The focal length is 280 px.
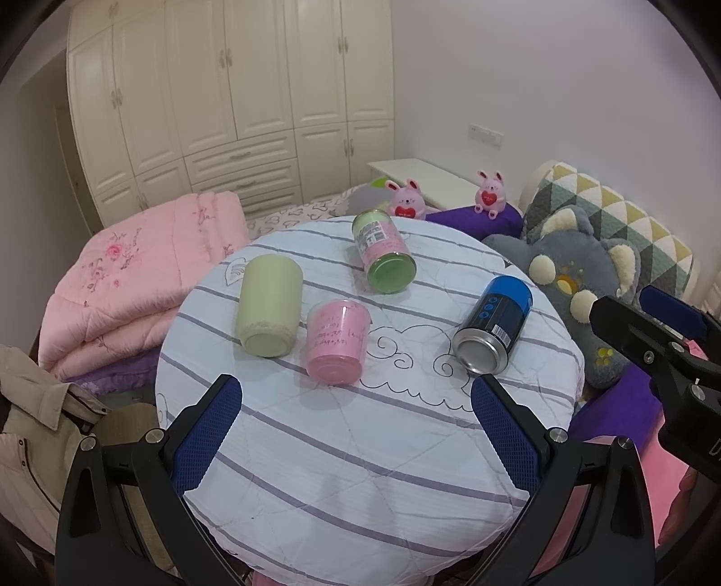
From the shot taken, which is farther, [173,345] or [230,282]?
[230,282]

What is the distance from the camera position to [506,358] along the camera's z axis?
0.237 m

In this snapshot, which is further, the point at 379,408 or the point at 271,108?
the point at 271,108

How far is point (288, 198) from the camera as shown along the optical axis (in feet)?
6.504

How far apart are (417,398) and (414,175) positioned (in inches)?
58.94

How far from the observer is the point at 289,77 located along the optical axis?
140.4 centimetres

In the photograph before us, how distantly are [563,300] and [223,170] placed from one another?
202.8cm

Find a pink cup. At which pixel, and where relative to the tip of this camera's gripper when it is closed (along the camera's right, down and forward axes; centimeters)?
(337, 342), offset (-1.5, 0.7, 12.2)

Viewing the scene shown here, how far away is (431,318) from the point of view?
33.9cm

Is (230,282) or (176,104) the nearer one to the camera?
(230,282)

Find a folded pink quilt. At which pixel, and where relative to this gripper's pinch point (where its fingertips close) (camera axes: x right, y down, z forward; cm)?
(134,280), offset (-70.4, -8.8, 55.7)

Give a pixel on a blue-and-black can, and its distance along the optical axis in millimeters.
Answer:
(493, 331), 240 millimeters

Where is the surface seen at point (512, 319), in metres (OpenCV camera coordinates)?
(0.164, 0.024, 0.255)

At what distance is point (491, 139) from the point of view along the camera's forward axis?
1136mm

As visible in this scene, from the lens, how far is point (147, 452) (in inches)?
2.08

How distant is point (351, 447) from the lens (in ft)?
0.733

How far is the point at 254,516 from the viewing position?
16.8 cm

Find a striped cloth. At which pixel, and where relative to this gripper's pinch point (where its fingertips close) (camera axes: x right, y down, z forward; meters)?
(360,450), offset (0.006, 0.102, 0.089)

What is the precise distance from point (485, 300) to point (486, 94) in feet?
4.527

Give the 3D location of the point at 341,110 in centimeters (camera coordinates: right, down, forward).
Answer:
(-8.9, -136.0, 169.6)

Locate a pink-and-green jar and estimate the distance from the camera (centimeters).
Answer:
[383, 252], 34.4 centimeters

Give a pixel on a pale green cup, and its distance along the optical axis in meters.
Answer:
(270, 307), 0.284 meters

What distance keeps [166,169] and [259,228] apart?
35.51 inches
